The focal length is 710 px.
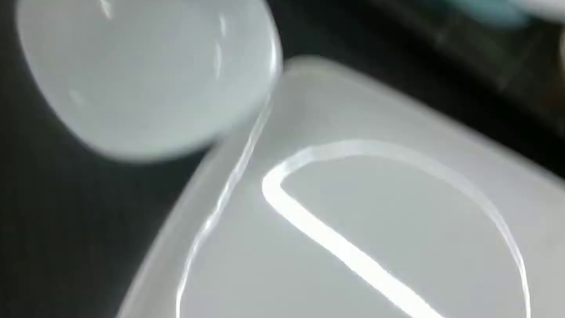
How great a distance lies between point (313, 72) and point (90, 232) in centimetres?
15.4

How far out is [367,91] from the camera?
0.421 m

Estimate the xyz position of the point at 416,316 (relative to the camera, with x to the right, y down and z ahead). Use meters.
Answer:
(0.077, 0.090, 0.402)

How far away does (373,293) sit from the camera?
40.1 cm

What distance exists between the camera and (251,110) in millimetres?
391

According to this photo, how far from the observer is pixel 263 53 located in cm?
39.8

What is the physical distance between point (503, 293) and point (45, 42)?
0.951 feet

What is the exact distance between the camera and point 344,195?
1.344ft

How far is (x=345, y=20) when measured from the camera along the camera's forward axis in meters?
0.435

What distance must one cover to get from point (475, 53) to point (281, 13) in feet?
0.405

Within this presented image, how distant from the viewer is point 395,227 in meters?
0.410

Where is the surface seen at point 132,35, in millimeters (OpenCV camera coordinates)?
(-84, -68, 408)

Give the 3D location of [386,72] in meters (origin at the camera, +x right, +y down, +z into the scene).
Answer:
(0.062, -0.052, 0.432)

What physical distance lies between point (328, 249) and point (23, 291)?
16.5 centimetres

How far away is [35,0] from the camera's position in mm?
381

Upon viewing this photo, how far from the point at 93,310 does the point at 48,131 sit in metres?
0.100

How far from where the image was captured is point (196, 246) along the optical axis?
389 mm

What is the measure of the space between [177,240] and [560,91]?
222mm
